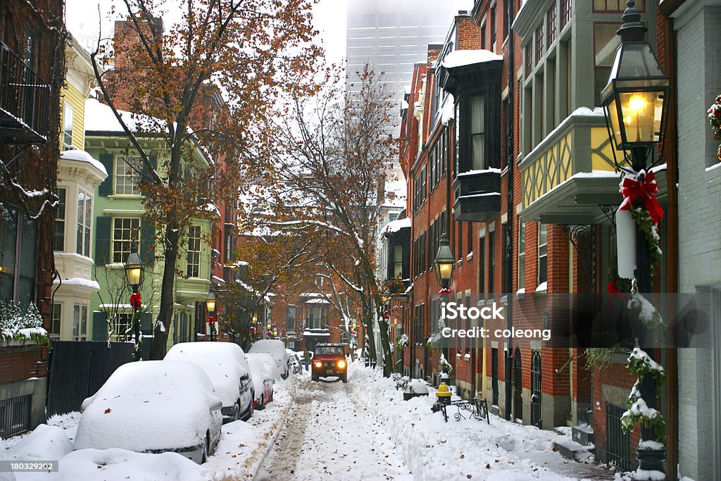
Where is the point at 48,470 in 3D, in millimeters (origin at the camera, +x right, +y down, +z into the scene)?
(-3666, 2703, 9445)

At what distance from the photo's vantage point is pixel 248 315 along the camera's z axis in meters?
49.7

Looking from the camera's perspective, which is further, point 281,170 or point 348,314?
point 348,314

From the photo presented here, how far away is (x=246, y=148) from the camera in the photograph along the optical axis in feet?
84.6

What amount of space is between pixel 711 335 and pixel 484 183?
42.1ft

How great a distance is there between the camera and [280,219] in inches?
1416

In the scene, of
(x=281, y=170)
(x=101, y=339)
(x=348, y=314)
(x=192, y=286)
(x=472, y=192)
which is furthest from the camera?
(x=348, y=314)

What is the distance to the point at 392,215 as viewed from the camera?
2940 inches

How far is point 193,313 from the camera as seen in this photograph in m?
50.6

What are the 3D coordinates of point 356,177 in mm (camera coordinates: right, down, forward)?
(-162, -2648, 33625)

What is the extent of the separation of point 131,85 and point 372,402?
13.9 meters

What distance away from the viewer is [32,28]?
1766 cm

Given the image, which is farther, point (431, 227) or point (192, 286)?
point (192, 286)

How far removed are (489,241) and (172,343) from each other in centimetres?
2534

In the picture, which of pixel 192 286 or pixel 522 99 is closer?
pixel 522 99

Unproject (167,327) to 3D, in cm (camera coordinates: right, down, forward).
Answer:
(-566, 253, 2355)

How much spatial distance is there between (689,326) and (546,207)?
4.09 m

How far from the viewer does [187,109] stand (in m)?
24.1

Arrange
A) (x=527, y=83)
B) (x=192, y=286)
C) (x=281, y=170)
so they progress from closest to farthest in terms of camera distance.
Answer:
(x=527, y=83), (x=281, y=170), (x=192, y=286)

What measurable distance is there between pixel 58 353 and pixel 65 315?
10.2 meters

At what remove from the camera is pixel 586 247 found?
14836mm

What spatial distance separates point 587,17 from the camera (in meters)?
12.7

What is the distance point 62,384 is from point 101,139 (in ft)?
78.7
